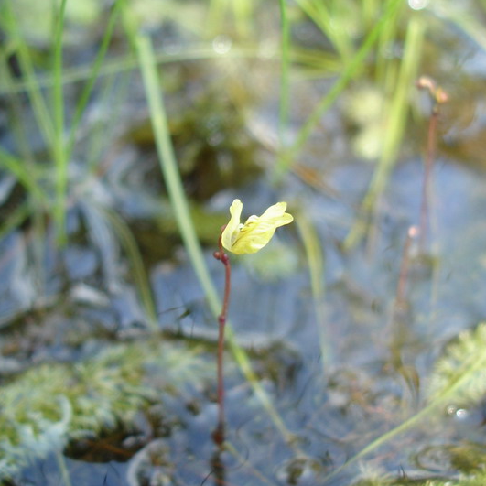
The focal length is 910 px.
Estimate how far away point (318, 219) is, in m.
0.258
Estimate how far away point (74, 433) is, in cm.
20.7
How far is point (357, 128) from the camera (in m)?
0.277
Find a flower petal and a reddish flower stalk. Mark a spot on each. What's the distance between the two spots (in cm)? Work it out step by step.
Flower petal: at (255, 229), depth ≈ 16.7 cm
Reddish flower stalk: at (221, 332), depth ≈ 19.2 cm
Gap in the image plane ≈ 2.1 cm
Depth gap = 19.2 − 16.7 = 2.5 cm
Total distance = √(gap in the image plane² + depth gap²) = √(2.1² + 2.5²) = 3.3 cm
